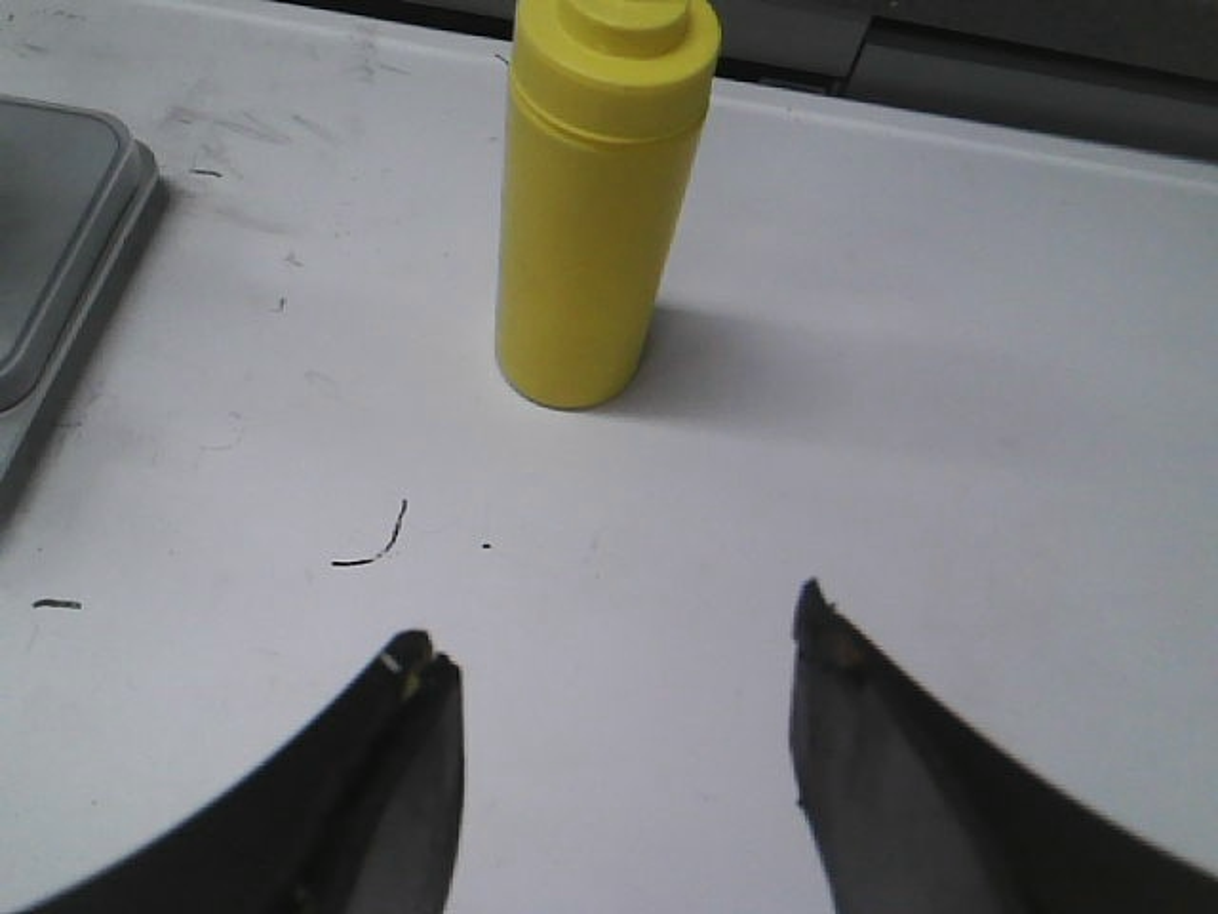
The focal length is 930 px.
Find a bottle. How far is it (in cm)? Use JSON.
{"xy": [611, 75], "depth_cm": 25.9}
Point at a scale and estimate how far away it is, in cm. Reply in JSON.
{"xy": [78, 181], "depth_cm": 37.4}
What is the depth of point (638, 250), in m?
0.315
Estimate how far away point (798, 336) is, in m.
0.433
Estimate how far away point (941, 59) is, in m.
0.509
